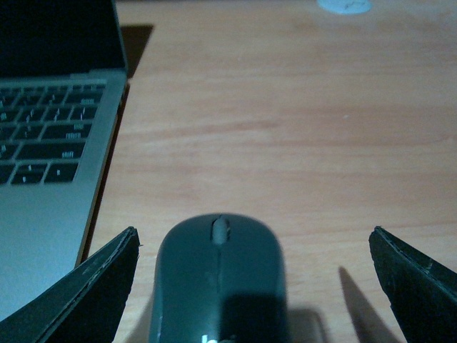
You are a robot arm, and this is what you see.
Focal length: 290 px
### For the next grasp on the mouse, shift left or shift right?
left

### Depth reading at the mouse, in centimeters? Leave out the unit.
10.5

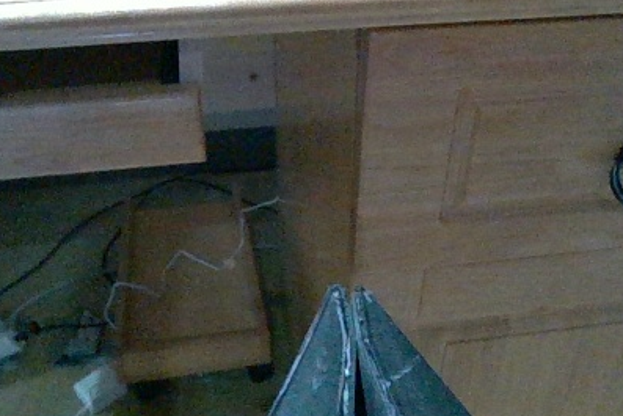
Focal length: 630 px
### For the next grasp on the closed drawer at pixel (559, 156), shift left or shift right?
right

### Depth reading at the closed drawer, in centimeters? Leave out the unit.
43.2

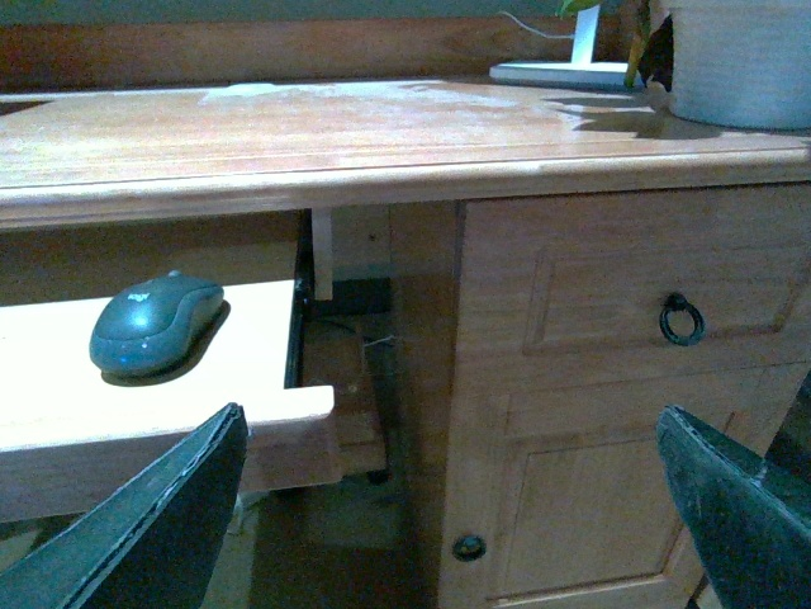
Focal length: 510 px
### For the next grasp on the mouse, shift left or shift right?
left

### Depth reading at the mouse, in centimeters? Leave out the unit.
27.1

